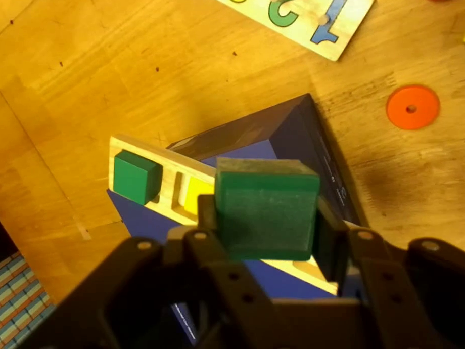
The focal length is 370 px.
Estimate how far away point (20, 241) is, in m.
0.708
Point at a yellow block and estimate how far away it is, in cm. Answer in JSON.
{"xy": [195, 183], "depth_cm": 27.6}
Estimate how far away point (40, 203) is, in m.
0.621
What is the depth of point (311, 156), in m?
0.306
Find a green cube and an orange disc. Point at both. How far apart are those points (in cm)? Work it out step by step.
Green cube: pixel (137, 171), depth ≈ 27.8 cm
Orange disc: pixel (413, 101), depth ≈ 29.9 cm
Offset across the image ≈ 22.6 cm
Depth offset = 29.9 - 27.8 = 2.1 cm
Straight-line distance = sqrt(offset across the image^2 + depth offset^2) = sqrt(22.6^2 + 2.1^2) = 22.7 cm
